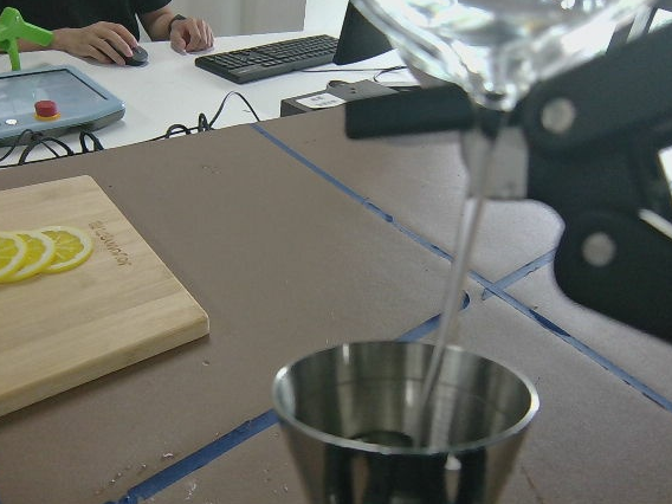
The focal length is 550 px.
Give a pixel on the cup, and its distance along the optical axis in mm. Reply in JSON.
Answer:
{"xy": [498, 19], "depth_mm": 130}

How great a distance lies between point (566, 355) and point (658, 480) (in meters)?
0.111

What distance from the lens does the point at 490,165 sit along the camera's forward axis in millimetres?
147

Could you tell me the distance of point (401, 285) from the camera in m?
0.480

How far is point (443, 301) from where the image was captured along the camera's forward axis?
1.542ft

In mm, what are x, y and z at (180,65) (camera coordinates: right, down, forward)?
(-331, -397, 1186)

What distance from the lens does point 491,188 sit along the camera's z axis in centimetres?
14.9

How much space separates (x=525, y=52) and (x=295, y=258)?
37.7cm

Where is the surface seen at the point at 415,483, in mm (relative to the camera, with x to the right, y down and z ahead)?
(25, 71, 167)

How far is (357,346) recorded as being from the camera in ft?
0.736

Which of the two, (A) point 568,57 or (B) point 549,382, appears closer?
(A) point 568,57

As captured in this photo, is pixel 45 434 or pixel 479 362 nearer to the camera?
pixel 479 362

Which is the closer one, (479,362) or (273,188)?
(479,362)

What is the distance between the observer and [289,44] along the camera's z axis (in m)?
1.366

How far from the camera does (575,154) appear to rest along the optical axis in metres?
0.127

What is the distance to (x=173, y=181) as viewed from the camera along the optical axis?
57.8cm

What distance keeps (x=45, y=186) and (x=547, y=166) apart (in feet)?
1.607

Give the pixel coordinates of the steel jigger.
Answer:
(404, 432)

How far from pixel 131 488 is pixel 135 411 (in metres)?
0.053
